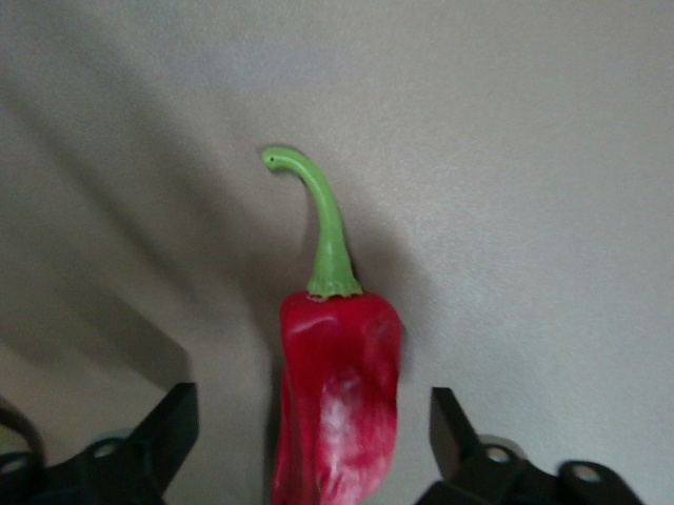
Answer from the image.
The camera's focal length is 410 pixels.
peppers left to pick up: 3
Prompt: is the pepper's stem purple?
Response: no, it's green

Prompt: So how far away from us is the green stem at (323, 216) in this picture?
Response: 4.9 in.

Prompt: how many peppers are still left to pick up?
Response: there are 3 peppers left to pick up.

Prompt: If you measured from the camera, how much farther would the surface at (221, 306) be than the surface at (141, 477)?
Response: 2.1 in.

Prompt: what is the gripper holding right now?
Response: nothing, its jaws are open

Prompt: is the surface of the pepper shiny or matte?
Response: shiny, with glossy highlights

